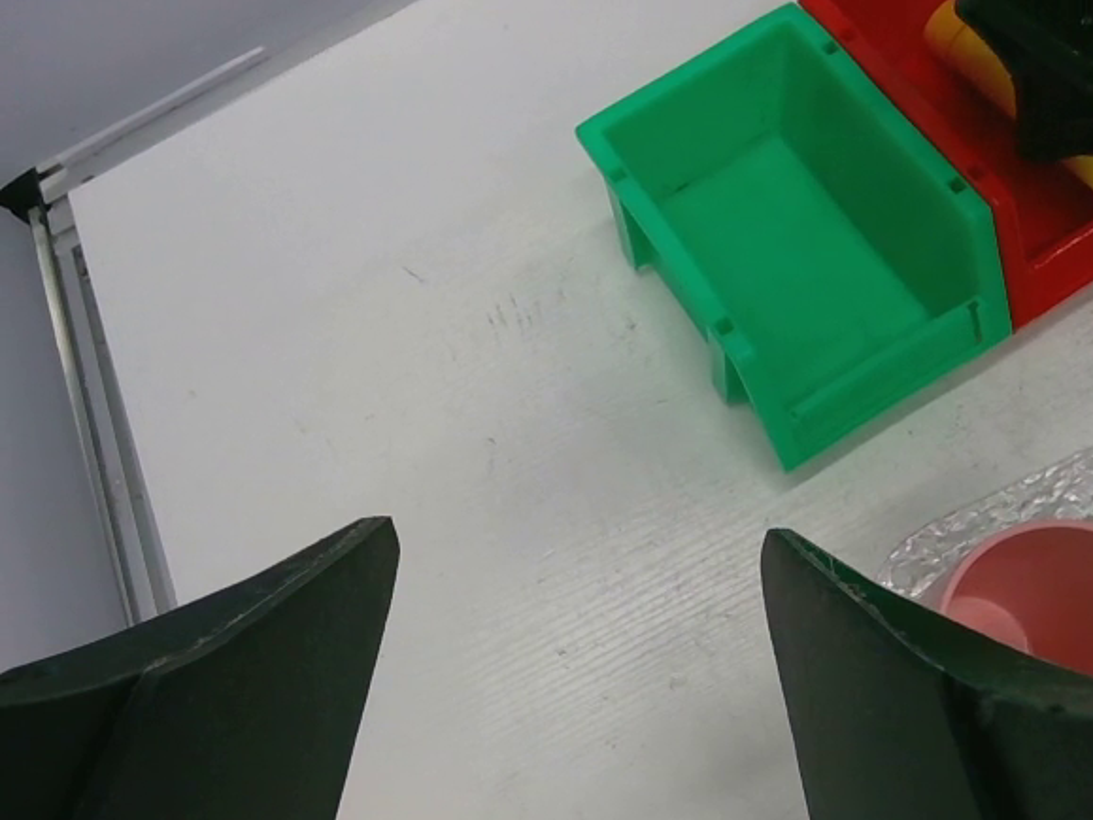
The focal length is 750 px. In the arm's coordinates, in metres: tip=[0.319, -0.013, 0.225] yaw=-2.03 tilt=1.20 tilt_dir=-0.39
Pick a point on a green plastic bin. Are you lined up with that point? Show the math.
Green plastic bin: at (820, 240)
Spot straight below the gripper: (674, 627)
Error right in the picture: about 0.080 m
Error up in the picture: about 0.196 m
Picture right, in the arm's axes = (cos(yaw), sin(yaw)) = (cos(-2.03), sin(-2.03)) = (-0.443, -0.896)
Picture up, in the arm's axes = (-sin(yaw), cos(yaw)) = (0.896, -0.443)
Move = error right * picture right + error up * picture up = 0.080 * (-0.443, -0.896) + 0.196 * (0.896, -0.443) = (0.140, -0.159) m
Goal = tip + move = (0.319, -0.013) + (0.140, -0.159) = (0.459, -0.172) m
Distance to move = sqrt(0.140^2 + (-0.159)^2) = 0.212 m
Lined up (within 0.02 m)? 0.212 >= 0.02, so no
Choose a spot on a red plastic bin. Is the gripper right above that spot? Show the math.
Red plastic bin: at (1039, 222)
Spot straight below the gripper: (674, 627)
Error right in the picture: about 0.185 m
Error up in the picture: about 0.194 m
Picture right, in the arm's axes = (cos(yaw), sin(yaw)) = (cos(-2.03), sin(-2.03)) = (-0.443, -0.896)
Picture up, in the arm's axes = (-sin(yaw), cos(yaw)) = (0.896, -0.443)
Move = error right * picture right + error up * picture up = 0.185 * (-0.443, -0.896) + 0.194 * (0.896, -0.443) = (0.092, -0.252) m
Goal = tip + move = (0.319, -0.013) + (0.092, -0.252) = (0.411, -0.265) m
Distance to move = sqrt(0.092^2 + (-0.252)^2) = 0.268 m
Lined up (within 0.02 m)? 0.268 >= 0.02, so no
